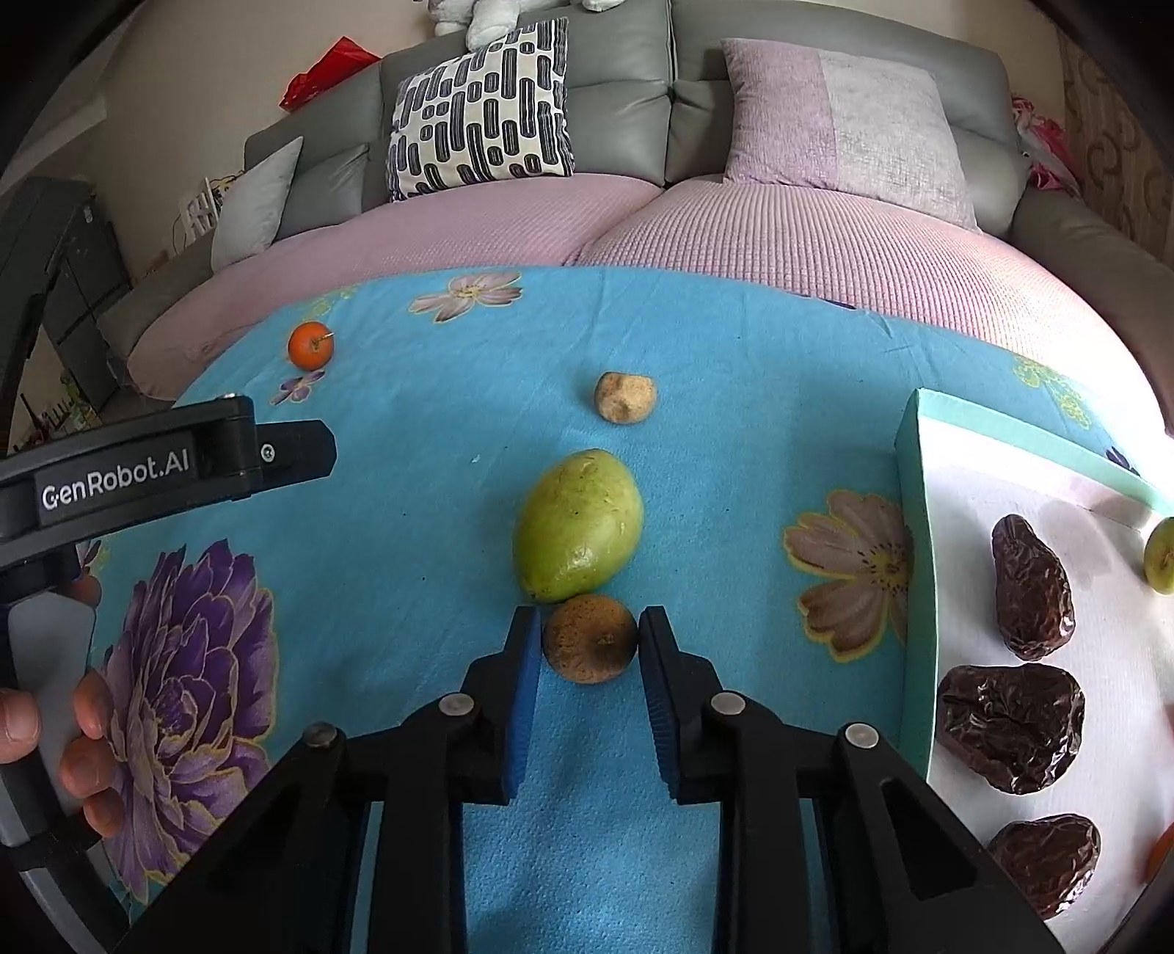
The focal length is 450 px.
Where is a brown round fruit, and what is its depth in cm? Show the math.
Pixel: (588, 637)
Opposite edges: (589, 594), (589, 683)
Apparent size = 683 - 594 = 89 px
Real size: about 2.5 cm
Distance = focal length * real size / apparent size = 450 * 2.5 / 89 = 12.6 cm
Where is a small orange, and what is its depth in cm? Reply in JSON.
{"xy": [312, 343], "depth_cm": 26.1}
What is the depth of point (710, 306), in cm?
24.6
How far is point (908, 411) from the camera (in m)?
0.143
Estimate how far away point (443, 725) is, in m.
0.072
